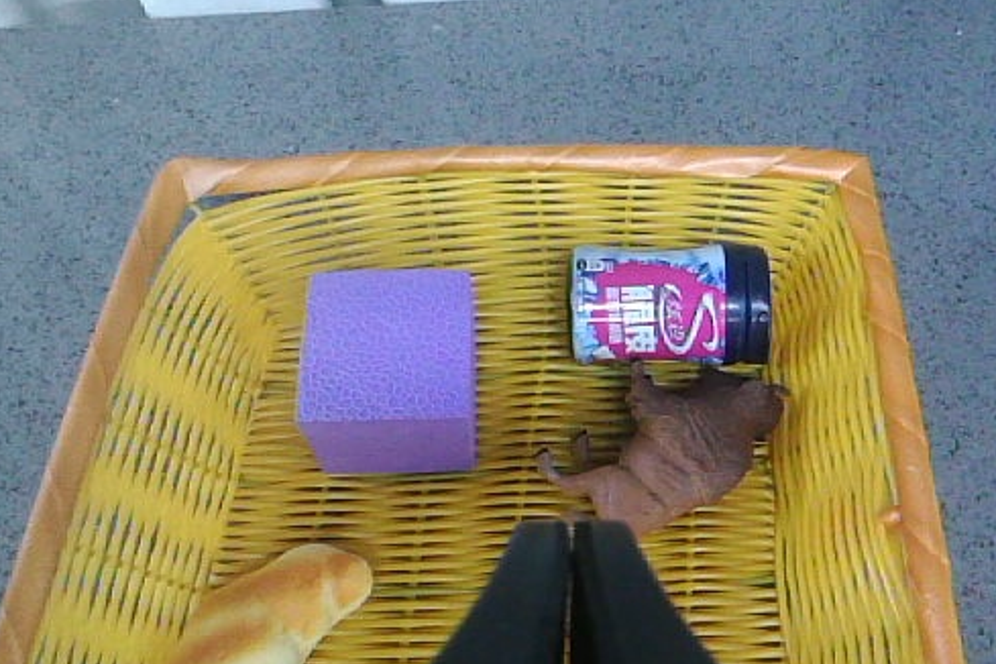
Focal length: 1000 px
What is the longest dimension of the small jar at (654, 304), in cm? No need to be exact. 8 cm
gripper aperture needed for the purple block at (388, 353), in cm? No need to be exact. 6 cm
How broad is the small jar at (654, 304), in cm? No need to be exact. 4 cm
